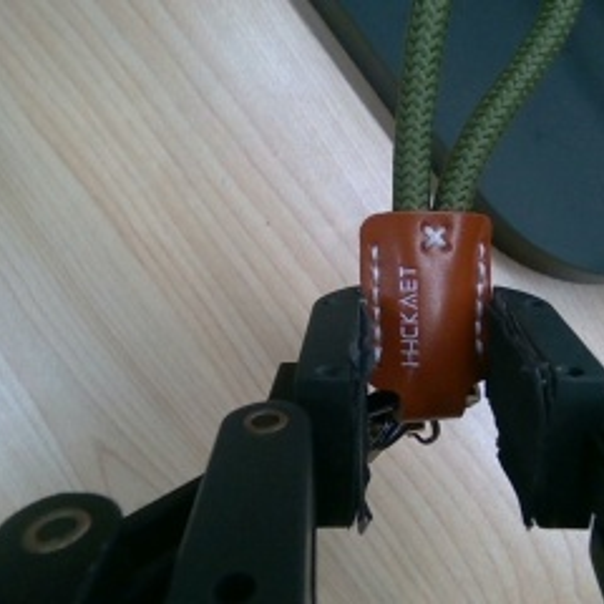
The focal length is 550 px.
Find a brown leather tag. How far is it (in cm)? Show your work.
Position in the image: (424, 247)
Edges: (425, 212), (425, 419)
Size in pixels = 419 - 212 = 207 px
Physical size ≈ 3.6 cm
Depth = focal length · physical size / size in pixels = 550 · 3.6 / 207 = 9.6 cm
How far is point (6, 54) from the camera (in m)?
0.234
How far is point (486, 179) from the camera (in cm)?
24.8
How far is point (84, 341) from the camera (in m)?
0.226
